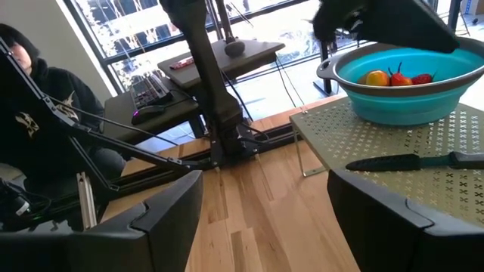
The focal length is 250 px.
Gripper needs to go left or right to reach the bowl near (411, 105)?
Right

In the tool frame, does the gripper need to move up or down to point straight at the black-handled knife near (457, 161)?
Down

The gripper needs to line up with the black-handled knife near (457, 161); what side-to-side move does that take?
22.3 cm to the right

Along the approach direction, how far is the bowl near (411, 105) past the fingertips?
20.5 cm

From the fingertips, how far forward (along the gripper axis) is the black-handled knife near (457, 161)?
14.6 cm

